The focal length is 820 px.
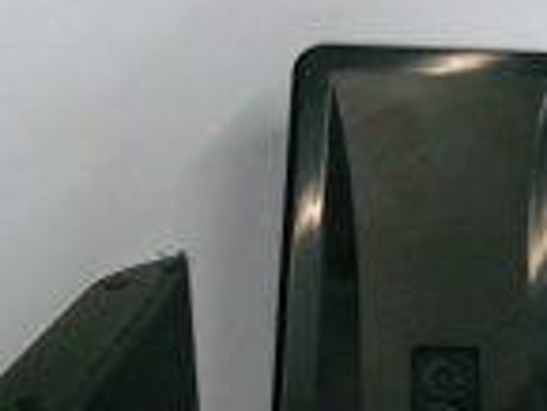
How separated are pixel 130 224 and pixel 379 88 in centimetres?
5.7

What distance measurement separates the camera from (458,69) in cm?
13.4

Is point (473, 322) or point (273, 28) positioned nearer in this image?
point (473, 322)

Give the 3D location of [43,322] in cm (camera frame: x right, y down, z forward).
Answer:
(-4.1, 2.2, 15.6)

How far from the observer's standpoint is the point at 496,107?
12.9 cm

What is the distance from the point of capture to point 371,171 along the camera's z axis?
113mm

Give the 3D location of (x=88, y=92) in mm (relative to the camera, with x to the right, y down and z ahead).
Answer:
(-36, -23, 176)

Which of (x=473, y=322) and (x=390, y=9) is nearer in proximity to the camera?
(x=473, y=322)

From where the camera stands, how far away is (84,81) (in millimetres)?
177

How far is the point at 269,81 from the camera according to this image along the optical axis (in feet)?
0.57

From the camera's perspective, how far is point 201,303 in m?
0.15

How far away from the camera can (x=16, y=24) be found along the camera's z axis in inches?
7.25

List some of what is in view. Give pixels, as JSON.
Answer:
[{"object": "eraser", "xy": [439, 186]}]

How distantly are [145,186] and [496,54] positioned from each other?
0.237 feet

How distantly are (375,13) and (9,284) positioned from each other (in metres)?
0.09

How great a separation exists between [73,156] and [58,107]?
0.01 metres

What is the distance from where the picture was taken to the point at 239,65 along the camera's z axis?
176 mm
